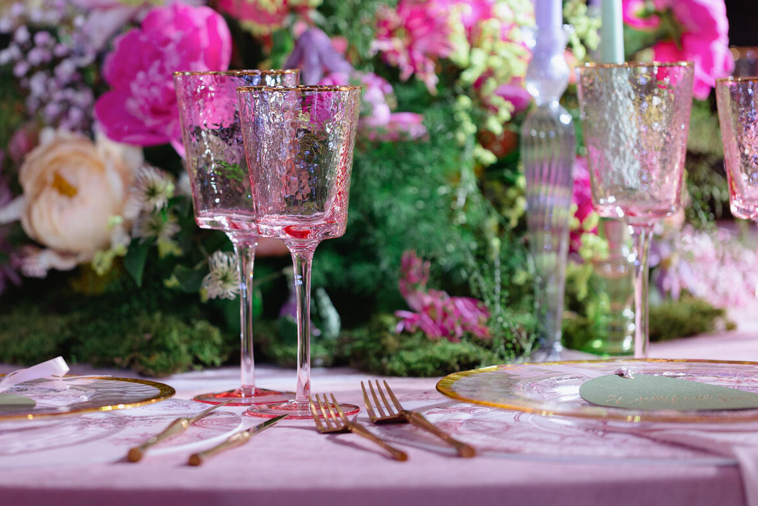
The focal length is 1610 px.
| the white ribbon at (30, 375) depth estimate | 42in |
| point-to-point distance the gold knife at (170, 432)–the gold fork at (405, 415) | 6in |
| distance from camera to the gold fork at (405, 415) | 40in |
